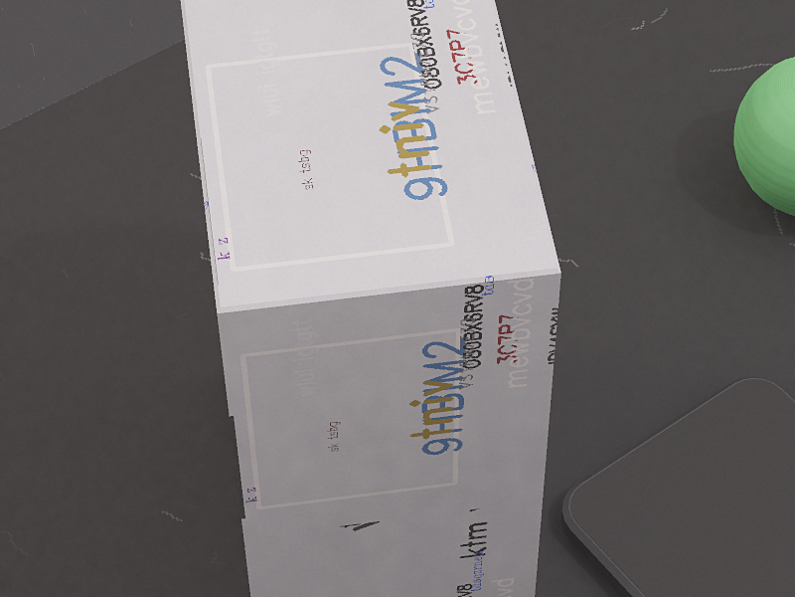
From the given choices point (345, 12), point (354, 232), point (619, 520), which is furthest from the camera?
point (619, 520)

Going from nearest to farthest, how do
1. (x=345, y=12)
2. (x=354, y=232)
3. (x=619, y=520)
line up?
(x=354, y=232) → (x=345, y=12) → (x=619, y=520)

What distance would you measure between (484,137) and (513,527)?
0.325ft

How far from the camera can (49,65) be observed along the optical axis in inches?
61.33

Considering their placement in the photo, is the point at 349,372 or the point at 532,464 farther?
the point at 532,464

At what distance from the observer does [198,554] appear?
554 mm

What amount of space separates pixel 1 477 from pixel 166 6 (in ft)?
3.474

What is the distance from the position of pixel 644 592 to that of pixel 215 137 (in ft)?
0.561

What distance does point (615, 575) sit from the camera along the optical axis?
21.33 inches

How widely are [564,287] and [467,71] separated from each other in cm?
16.1

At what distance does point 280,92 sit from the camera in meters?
0.453

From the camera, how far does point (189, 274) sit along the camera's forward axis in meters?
0.611

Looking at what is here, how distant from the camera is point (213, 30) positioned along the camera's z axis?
18.29 inches

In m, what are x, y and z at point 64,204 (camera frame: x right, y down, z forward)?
(-0.096, -0.027, 0.628)

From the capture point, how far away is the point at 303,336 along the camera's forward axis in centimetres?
42.8

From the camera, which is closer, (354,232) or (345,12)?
(354,232)

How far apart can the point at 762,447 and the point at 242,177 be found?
0.188m

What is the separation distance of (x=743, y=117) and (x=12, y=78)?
102.2 centimetres

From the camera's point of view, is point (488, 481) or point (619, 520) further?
point (619, 520)

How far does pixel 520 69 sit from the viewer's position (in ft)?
2.164

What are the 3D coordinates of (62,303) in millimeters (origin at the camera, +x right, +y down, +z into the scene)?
(-93, 2, 605)

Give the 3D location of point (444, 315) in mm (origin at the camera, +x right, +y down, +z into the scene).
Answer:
(9, 3, 429)

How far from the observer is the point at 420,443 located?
46.3 centimetres
